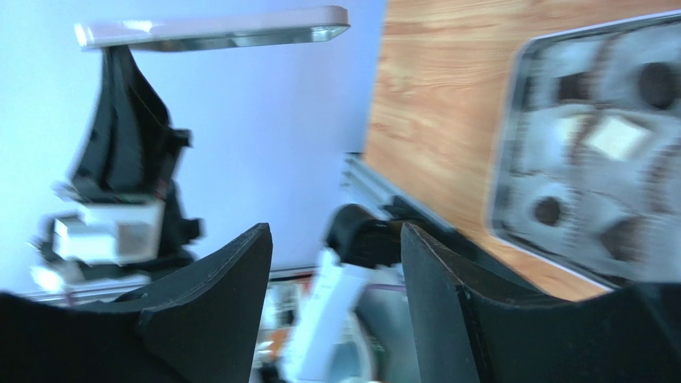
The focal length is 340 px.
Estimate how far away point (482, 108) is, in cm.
41.1
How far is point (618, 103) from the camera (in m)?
0.261
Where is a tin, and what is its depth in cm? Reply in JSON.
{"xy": [511, 120], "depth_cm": 33.2}
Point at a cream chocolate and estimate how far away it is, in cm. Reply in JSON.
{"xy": [615, 136], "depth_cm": 26.2}
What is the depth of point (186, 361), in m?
0.067
